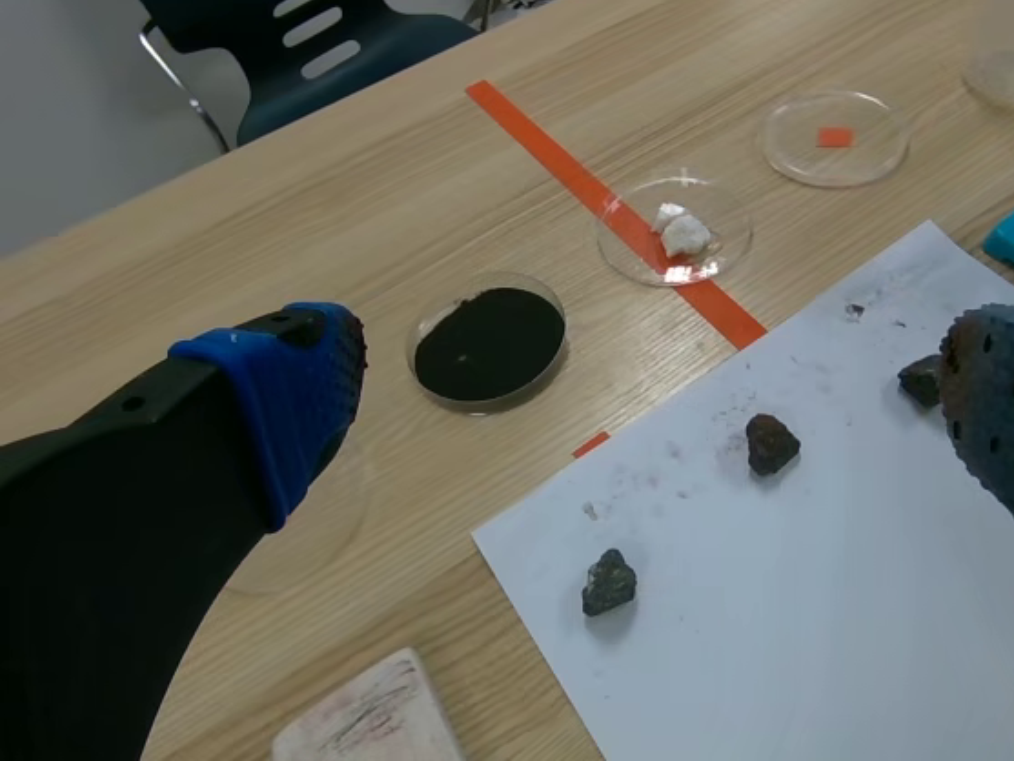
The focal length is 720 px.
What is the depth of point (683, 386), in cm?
36.3
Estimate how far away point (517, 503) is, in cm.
33.5
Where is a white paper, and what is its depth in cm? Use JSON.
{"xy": [851, 605], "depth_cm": 28.9}
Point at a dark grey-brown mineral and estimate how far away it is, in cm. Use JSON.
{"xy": [608, 588], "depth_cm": 29.0}
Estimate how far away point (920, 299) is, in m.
0.374
